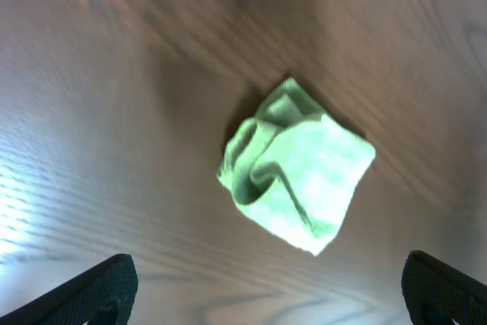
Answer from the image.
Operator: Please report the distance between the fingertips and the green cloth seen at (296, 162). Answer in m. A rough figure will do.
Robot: roughly 0.17 m
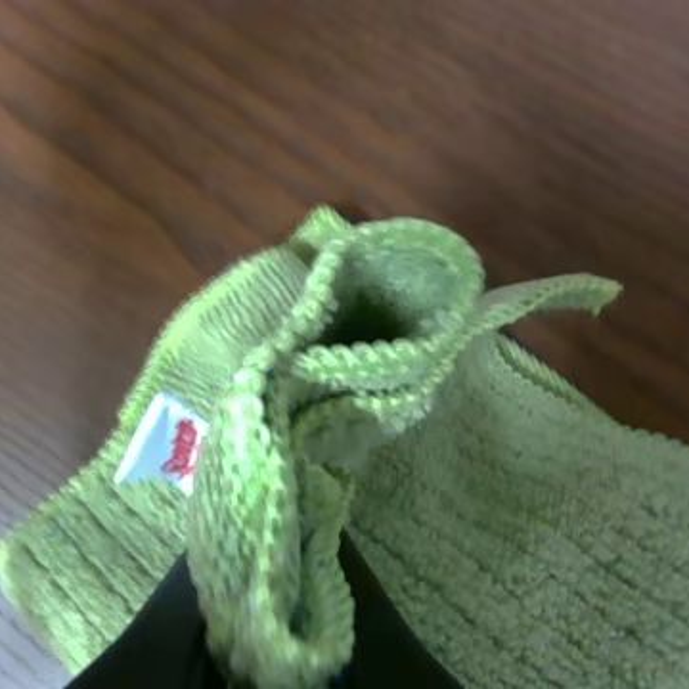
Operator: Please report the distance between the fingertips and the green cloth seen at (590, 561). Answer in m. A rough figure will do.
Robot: roughly 0.08 m
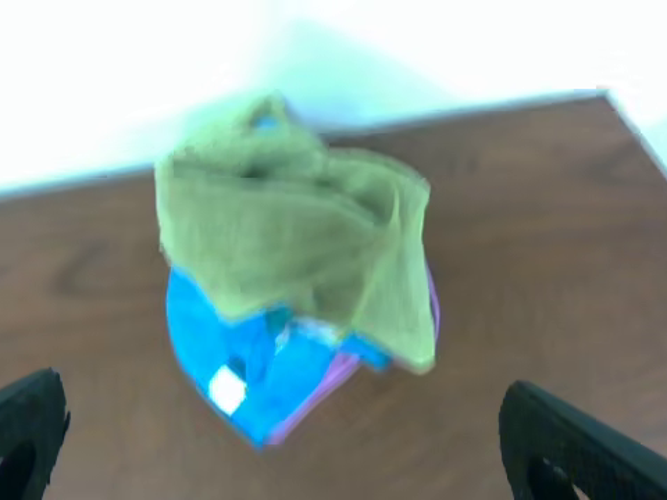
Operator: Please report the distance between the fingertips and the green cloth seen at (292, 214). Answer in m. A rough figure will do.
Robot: roughly 0.14 m
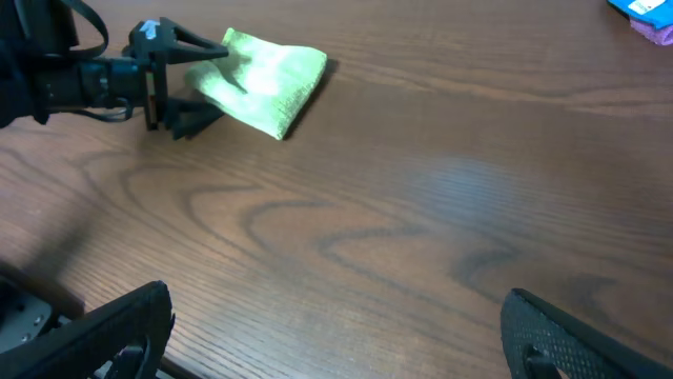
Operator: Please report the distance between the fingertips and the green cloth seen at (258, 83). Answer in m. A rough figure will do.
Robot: roughly 0.38 m
